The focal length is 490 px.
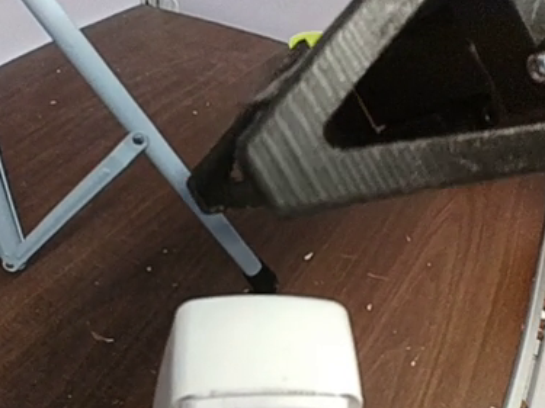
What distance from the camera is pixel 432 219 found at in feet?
1.441

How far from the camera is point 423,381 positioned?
31.0 centimetres

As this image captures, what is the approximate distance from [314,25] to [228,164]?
643 mm

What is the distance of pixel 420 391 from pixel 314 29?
606 mm

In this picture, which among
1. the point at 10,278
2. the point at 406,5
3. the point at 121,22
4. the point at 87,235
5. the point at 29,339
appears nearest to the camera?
the point at 406,5

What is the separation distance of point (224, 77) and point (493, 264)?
388 millimetres

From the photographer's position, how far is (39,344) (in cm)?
29.7

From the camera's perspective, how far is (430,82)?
12.2 centimetres

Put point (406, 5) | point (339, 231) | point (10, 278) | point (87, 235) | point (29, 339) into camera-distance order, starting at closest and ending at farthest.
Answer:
point (406, 5) → point (29, 339) → point (10, 278) → point (87, 235) → point (339, 231)

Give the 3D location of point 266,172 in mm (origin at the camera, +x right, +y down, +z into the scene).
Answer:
(-1, -6, 87)

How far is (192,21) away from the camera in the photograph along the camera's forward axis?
752 millimetres

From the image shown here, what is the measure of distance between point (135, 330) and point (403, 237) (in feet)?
0.777

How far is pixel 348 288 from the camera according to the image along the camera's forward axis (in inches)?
14.43

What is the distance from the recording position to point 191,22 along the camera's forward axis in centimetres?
74.5

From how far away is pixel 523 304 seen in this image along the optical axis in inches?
14.59

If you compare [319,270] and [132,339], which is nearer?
[132,339]

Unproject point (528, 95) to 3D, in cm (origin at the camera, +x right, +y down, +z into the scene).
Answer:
(5.4, -2.4, 9.3)

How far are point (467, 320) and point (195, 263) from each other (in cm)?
21.6

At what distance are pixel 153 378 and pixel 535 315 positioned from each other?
0.305 m

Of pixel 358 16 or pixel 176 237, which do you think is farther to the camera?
pixel 176 237

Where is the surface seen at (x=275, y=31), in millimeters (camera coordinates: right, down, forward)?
(7, -293, 796)

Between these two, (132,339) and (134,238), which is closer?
(132,339)

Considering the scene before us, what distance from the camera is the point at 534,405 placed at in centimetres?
29.8
